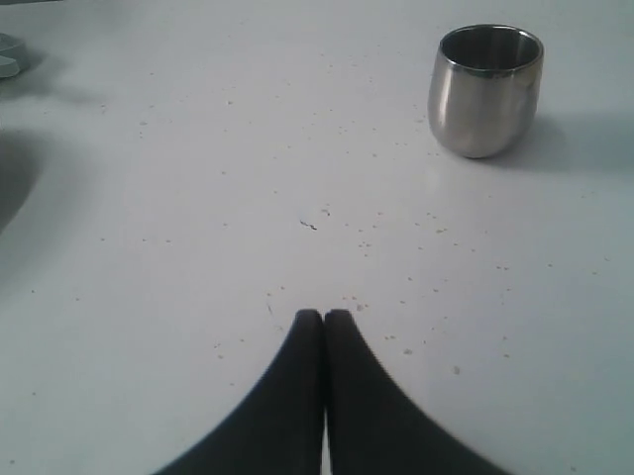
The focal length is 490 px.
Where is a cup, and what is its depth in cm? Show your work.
Location: (483, 89)
Opposite edges: (473, 159), (495, 25)
Span in pixels = √((495 - 473)² + (159 - 25)²) = 136 px
True span ≈ 9.6 cm
Distance from the camera = focal length · true span / span in pixels = 490 · 9.6 / 136 = 34.6 cm
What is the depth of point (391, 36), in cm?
51.6
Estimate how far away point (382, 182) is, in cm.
35.2
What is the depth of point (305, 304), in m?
0.28
